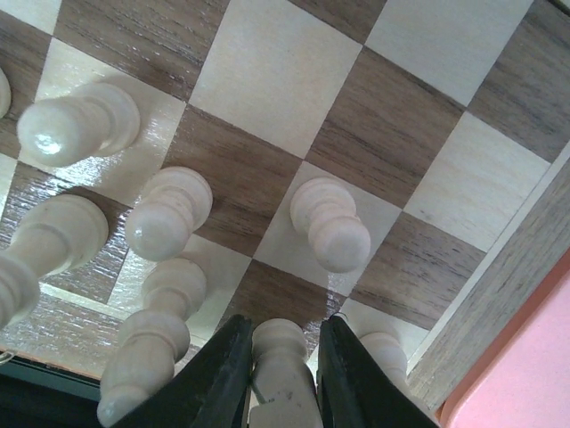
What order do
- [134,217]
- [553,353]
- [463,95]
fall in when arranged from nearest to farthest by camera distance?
[134,217]
[463,95]
[553,353]

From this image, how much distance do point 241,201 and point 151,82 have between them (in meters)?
0.034

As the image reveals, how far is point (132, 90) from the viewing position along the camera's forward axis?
79mm

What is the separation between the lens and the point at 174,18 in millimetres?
75

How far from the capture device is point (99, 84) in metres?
0.076

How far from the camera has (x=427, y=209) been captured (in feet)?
0.310

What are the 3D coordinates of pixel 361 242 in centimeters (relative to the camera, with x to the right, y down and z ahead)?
(1.5, 0.6, 6.7)

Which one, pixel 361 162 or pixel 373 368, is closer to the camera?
pixel 373 368

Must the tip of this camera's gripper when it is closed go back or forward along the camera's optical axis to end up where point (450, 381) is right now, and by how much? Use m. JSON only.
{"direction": "forward", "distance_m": 0.021}

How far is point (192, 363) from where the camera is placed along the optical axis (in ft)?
0.212

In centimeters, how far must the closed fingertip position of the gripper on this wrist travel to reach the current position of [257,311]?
1.2

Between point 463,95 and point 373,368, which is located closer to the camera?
point 373,368

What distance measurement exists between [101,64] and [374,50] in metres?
0.062

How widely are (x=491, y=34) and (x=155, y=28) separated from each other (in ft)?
0.252

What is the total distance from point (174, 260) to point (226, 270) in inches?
0.56

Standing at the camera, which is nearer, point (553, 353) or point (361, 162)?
point (361, 162)

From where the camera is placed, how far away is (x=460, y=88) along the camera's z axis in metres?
0.085

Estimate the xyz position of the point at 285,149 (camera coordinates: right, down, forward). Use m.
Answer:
(0.000, -0.016, 0.086)

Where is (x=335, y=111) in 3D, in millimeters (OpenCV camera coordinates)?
(12, -24, 84)

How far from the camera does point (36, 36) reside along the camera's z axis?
0.073 meters

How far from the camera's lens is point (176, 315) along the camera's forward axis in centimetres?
7.6

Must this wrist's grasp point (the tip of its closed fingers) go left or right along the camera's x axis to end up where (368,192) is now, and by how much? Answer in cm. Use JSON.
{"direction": "right", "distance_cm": 2.1}

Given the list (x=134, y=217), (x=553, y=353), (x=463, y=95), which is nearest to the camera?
(x=134, y=217)

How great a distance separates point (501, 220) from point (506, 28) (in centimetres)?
4.9

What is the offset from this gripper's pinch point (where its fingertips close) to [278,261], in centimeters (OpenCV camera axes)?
(-0.3, -2.1, 0.1)

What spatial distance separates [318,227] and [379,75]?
0.041 meters

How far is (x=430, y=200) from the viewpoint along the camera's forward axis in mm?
94
